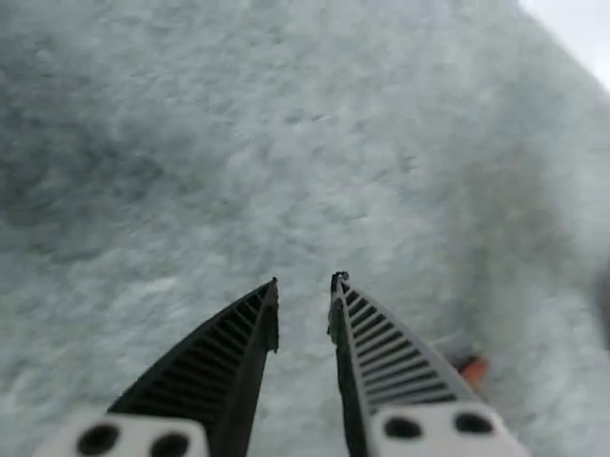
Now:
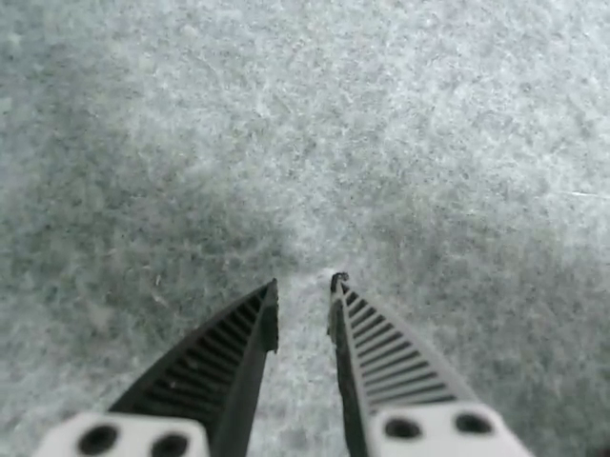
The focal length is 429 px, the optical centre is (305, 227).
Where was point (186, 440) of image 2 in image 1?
on the gripper
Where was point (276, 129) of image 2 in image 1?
[128, 152]
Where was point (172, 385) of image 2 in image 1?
on the gripper
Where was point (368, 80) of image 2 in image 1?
[220, 111]
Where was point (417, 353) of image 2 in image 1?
on the gripper
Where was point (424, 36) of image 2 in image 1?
[276, 75]
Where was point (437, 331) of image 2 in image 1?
hidden
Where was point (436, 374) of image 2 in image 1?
on the gripper
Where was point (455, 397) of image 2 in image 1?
on the gripper
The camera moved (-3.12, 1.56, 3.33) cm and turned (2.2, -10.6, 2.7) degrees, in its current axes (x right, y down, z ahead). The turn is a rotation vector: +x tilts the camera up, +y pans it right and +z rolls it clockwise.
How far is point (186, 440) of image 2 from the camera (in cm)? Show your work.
Same point in image 1: it moves with the camera, so can't triangulate
Depth by eye ~ 7.1 cm
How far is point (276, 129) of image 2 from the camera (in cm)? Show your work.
Same point in image 1: (128, 152)
Lens distortion: small
Corrected for the turn = (128, 152) rotated by (-2.2, 10.6, -2.7) degrees = (213, 179)
Disparity in x = 213 - 276 = -63 px
Pixels from centre = 213 - 305 = -92 px
Depth = (focal length * move right - pixels from centre * move ahead) / disparity = (429 * (-3.12) - (-92) * 3.33) / (-63) = (-1338.48 - (-306.36)) / (-63) = -1032.12 / (-63) = 16.4 cm
